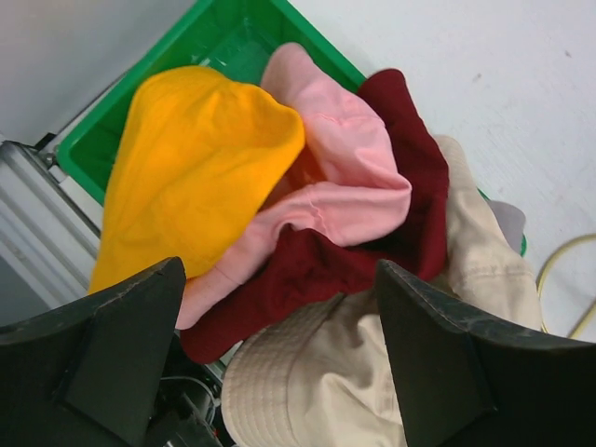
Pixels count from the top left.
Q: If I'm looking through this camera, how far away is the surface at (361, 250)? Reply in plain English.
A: That's 24.0 cm.
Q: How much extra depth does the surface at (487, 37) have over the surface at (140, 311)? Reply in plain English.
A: 27.9 cm more distance.
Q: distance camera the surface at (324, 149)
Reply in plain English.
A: Approximately 24.6 cm.
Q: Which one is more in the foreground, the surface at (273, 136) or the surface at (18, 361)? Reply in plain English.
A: Looks like the surface at (18, 361).
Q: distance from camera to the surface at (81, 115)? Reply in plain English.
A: About 42.1 cm.
